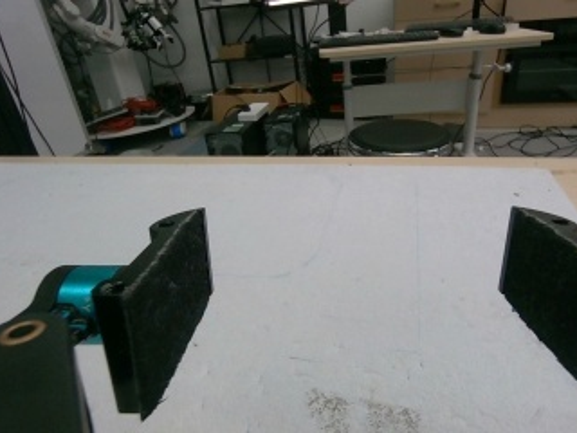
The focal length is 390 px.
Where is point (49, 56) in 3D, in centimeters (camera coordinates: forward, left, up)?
(210.2, 123.1, 82.7)

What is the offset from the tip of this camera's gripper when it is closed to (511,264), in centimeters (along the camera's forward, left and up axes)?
(-1.6, -4.0, -0.6)

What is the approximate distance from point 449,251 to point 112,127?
9.841ft

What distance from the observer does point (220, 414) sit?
0.18 m

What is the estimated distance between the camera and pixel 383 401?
6.85 inches

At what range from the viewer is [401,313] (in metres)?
0.22

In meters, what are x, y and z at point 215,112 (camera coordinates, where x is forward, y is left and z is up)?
(2.781, 0.505, 0.726)

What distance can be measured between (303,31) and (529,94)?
1.71m

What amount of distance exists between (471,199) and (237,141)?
142.4 centimetres

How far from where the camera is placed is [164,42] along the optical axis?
2959 mm

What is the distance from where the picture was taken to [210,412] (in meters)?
0.18

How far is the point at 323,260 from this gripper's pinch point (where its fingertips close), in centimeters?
16.6

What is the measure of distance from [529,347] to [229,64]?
348.7 cm

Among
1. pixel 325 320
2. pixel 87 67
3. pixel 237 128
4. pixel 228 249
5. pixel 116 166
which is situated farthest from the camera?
pixel 87 67

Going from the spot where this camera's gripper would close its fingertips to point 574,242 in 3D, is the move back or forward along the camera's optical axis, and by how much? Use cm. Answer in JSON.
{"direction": "back", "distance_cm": 3.7}

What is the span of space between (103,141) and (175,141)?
505 millimetres

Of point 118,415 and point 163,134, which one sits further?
point 163,134

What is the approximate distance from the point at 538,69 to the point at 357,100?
1.25 metres

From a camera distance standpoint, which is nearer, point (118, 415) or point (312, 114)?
point (118, 415)

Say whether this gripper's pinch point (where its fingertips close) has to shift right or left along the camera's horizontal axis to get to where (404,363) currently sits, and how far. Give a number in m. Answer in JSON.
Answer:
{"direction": "right", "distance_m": 0.041}

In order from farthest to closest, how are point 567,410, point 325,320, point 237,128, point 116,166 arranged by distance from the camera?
point 237,128, point 116,166, point 325,320, point 567,410

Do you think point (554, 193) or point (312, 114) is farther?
point (312, 114)

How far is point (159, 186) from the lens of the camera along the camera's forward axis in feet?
1.43

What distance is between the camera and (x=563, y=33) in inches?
82.92

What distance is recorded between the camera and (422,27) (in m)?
1.63

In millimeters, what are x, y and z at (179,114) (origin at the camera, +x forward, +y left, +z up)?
(3073, 832, 784)

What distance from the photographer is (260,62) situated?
325.7 centimetres
